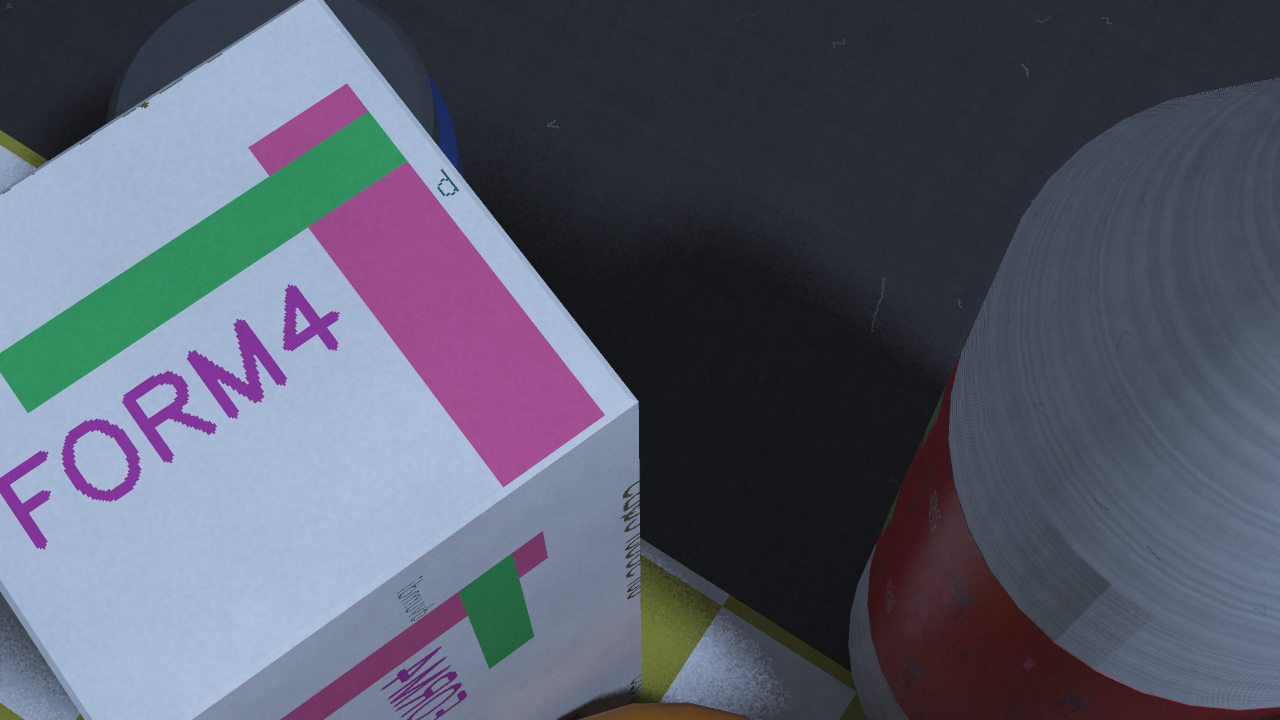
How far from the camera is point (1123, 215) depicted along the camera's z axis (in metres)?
0.234

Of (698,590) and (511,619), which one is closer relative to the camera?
(511,619)

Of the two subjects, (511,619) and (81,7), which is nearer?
(511,619)

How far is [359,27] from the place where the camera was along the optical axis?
1.153 ft

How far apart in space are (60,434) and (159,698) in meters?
0.034

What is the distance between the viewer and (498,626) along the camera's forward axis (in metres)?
0.286

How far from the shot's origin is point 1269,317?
21.0 cm

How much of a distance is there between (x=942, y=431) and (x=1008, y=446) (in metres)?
0.045

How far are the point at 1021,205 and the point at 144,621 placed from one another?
0.283 meters

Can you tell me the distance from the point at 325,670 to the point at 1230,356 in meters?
0.112

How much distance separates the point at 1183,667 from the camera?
0.258m

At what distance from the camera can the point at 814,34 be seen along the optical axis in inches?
18.80

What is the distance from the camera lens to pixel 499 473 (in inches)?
9.20

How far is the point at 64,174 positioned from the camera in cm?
24.6

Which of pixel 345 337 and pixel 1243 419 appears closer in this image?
pixel 1243 419

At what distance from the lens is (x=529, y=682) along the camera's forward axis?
33.6 centimetres

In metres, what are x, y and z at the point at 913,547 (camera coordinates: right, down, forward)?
(0.044, 0.030, 0.328)

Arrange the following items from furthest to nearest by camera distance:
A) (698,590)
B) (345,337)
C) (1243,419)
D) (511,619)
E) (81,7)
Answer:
(81,7)
(698,590)
(511,619)
(345,337)
(1243,419)

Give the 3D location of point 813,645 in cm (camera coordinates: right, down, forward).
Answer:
(3.7, 6.1, 43.0)

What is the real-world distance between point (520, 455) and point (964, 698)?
0.435ft

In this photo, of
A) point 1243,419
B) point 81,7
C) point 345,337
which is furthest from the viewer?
point 81,7

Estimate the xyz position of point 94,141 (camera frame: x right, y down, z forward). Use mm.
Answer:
(-67, -27, 248)
